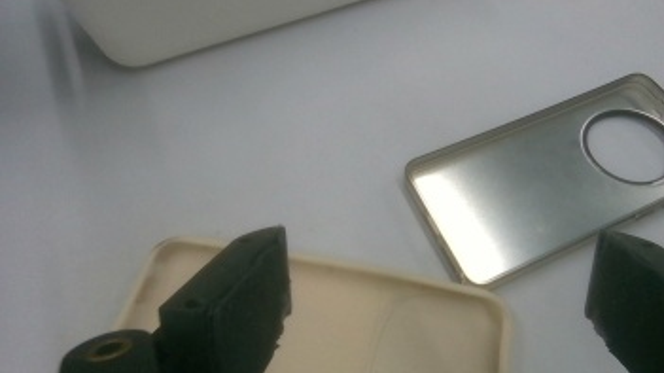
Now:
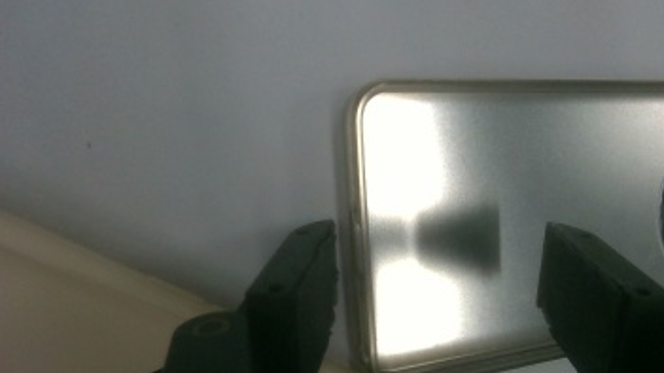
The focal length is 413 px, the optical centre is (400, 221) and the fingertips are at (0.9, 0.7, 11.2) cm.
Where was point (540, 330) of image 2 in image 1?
[557, 242]
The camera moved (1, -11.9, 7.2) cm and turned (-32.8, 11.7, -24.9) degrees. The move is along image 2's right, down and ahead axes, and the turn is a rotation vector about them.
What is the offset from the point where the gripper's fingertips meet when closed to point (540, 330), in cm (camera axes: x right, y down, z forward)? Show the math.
Match in image 1: (557, 242)
Lens distortion: small
With the camera's turn undone = (557, 242) rotated by (32.8, -11.7, 24.9) degrees = (506, 51)
Disparity in y = 51 - 330 = -279 px
Pixels from centre = 51 - 221 = -170 px
Depth = (focal length * move down - pixels from centre * move ahead) / disparity = (413 * (-11.9) - (-170) * 7.2) / (-279) = (-4914.7 - (-1224)) / (-279) = -3690.7 / (-279) = 13.2 cm
Right of the camera = (x - centre x) * depth / focal length = (540 - 400) * 13.2 / 413 = 4.5 cm
Down from the camera = (y - centre y) * depth / focal length = (330 - 221) * 13.2 / 413 = 3.5 cm
From the fingertips = (right, down, depth) - fingertips = (4.5, 3.5, 13.2) - (0.9, 0.7, 11.2) = (3.6, 2.8, 2.0) cm
Between the fingers? no
